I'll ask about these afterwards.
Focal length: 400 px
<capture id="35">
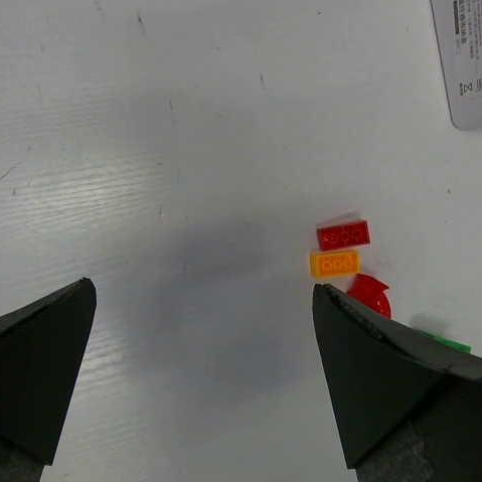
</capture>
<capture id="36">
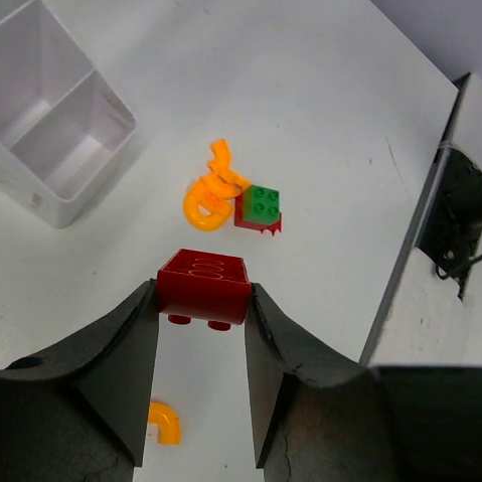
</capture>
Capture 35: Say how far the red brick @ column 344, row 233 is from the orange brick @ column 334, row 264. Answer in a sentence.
The 3D distance between the red brick @ column 344, row 233 and the orange brick @ column 334, row 264 comes to 2.2 centimeters.

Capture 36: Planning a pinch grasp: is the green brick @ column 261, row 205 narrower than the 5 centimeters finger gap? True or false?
true

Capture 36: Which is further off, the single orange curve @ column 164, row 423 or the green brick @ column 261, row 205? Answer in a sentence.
Between the single orange curve @ column 164, row 423 and the green brick @ column 261, row 205, the object deeper in the scene is the green brick.

